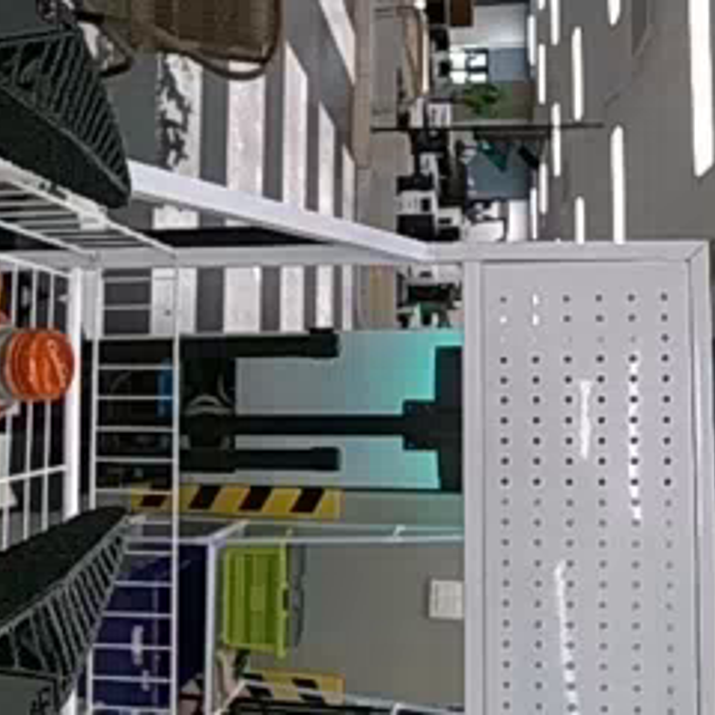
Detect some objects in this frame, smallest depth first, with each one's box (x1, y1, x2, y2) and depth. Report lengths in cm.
- white perforated metal panel: [468, 262, 715, 715], 51.4 cm
- green plastic crate: [223, 545, 289, 658], 191.2 cm

